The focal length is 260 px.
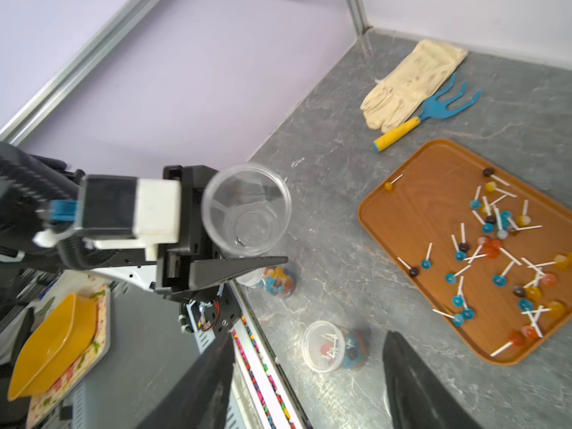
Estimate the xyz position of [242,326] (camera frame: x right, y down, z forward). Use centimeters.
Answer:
(-8.5, 21.1, 54.5)

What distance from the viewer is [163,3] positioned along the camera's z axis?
537mm

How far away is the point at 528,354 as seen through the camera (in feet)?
0.99

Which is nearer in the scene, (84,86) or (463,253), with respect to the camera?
(463,253)

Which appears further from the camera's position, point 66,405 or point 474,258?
point 66,405

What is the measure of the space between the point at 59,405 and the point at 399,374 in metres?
0.97

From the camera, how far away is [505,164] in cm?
39.6

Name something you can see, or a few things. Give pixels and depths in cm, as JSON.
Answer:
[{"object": "brown tray", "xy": [413, 202], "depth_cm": 45.0}, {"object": "scattered candies", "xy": [493, 250], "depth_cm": 35.2}]

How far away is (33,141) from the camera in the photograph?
1.846 feet

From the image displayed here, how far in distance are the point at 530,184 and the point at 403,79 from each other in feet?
1.11

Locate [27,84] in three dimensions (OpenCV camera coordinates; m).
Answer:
(-0.485, -0.229, 0.517)

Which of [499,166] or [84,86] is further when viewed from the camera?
[84,86]

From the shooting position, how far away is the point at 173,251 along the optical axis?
0.21 metres

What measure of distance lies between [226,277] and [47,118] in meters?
0.59

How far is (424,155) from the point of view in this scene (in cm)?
47.6

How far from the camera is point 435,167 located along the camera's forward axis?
0.46 meters

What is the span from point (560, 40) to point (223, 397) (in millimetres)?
671

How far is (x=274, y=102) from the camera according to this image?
760 mm
